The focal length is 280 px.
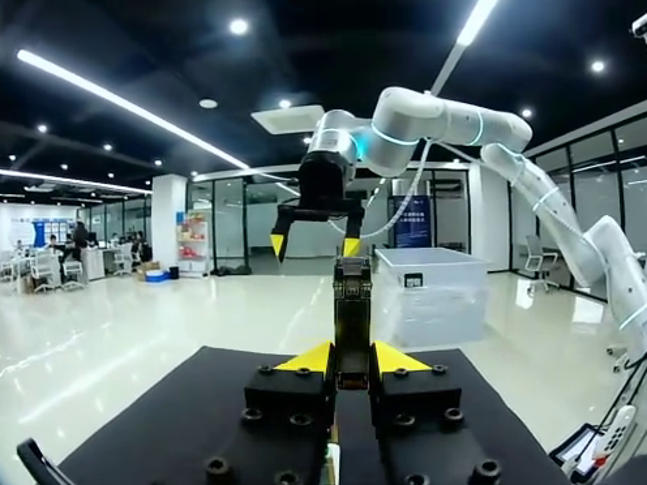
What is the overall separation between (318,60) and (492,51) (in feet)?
5.85

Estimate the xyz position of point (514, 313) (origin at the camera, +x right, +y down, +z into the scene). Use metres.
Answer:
(2.377, 0.921, 2.768)

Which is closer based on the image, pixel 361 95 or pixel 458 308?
pixel 458 308

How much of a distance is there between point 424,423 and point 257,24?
262.7 cm

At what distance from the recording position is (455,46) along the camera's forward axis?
1559mm

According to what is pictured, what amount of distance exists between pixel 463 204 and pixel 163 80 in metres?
5.67

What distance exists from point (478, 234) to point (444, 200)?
1.00 meters

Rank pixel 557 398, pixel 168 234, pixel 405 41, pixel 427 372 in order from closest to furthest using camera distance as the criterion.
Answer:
pixel 427 372, pixel 557 398, pixel 405 41, pixel 168 234

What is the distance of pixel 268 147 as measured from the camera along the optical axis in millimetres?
4895

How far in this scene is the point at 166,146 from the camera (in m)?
4.32

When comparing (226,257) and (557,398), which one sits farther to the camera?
(226,257)

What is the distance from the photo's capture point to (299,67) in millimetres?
2479

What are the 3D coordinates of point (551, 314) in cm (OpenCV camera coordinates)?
(281.0, 93.9, 247.5)

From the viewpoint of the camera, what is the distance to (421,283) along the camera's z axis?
7.215 feet

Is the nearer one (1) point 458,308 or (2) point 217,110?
(1) point 458,308

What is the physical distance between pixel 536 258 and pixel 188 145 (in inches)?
271.38

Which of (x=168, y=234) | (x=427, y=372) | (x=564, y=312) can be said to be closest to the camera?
(x=427, y=372)

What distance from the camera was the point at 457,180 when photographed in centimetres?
524.0

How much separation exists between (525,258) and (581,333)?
3.11 m

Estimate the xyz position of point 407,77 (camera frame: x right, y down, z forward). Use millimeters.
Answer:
(886, -1862, 2574)

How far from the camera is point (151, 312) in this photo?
127.47 inches

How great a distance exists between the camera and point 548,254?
3987 mm

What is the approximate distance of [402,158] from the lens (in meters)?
0.51
